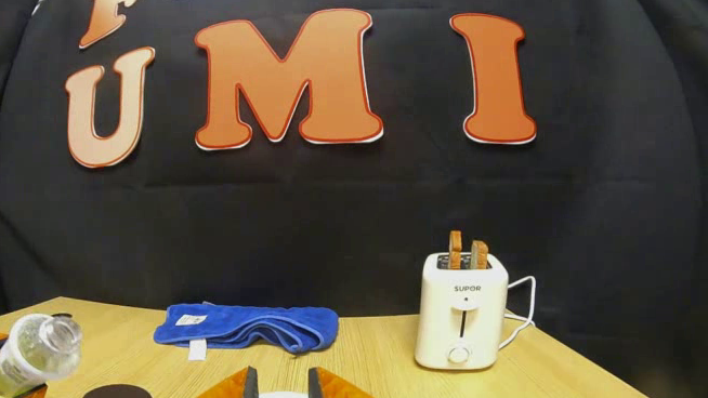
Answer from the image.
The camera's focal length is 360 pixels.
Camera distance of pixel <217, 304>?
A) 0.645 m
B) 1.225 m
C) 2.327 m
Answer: A)
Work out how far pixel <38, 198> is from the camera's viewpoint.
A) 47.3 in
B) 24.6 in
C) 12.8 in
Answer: B)
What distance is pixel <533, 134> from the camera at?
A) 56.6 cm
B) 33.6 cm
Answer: A)
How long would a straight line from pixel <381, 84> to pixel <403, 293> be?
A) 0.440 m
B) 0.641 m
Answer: A)
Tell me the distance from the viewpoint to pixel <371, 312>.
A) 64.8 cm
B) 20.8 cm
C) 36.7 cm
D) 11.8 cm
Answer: A)
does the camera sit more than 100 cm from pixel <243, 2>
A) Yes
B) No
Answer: B)
